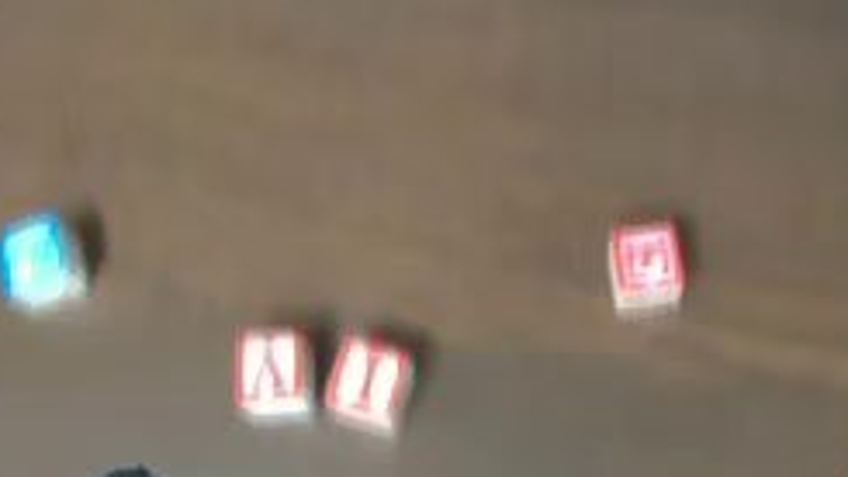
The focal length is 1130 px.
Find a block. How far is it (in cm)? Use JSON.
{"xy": [275, 368], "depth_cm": 50.8}
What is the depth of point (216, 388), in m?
0.536
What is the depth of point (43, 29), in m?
0.626
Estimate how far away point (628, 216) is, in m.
0.558
